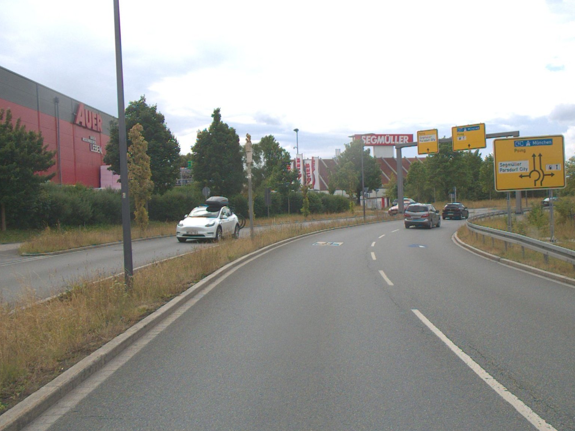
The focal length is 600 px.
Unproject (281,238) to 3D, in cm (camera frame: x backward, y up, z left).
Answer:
(-2600, -97, 26)

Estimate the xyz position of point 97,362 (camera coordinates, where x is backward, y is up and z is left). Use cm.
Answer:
(-570, -130, 176)

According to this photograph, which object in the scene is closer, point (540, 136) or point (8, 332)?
point (8, 332)

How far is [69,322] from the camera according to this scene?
7564mm

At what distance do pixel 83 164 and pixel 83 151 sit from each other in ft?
4.04

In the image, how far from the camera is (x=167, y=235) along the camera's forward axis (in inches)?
1240

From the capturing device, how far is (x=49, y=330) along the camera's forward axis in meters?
7.07

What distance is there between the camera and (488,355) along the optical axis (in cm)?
645

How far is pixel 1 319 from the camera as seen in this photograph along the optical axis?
7.10m

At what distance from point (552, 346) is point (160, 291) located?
6.50m

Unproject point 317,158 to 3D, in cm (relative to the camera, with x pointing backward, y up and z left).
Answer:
(-7833, 711, -390)

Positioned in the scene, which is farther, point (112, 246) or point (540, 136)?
point (112, 246)

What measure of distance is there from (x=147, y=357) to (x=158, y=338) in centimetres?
81

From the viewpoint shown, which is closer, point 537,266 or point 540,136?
point 537,266

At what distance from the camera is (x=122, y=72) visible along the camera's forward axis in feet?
36.2

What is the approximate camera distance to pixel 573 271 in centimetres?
1373

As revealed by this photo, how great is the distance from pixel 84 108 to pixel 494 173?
47.4 m

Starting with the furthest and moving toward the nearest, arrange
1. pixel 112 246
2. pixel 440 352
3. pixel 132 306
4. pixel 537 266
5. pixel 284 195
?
pixel 284 195 → pixel 112 246 → pixel 537 266 → pixel 132 306 → pixel 440 352

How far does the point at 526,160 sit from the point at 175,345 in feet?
63.6

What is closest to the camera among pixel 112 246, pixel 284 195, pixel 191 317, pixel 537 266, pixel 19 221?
pixel 191 317

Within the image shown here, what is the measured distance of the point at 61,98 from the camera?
56.2 meters

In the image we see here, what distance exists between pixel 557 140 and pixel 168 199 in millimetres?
33645

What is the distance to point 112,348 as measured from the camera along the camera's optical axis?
6.20 meters
